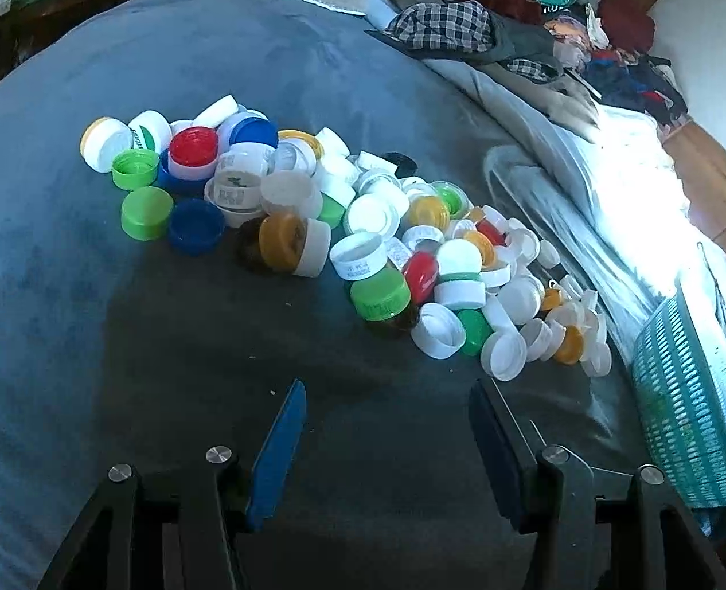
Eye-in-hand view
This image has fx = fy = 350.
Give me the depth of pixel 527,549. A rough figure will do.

That's 14 centimetres.

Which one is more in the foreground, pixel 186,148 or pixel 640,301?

Pixel 186,148 is the nearer one.

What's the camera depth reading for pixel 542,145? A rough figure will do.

Approximately 56 centimetres.

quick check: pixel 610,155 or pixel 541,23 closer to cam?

Pixel 610,155 is the nearer one.

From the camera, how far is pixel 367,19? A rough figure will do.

66 centimetres from the camera.

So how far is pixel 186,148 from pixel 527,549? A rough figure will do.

The distance is about 29 centimetres.

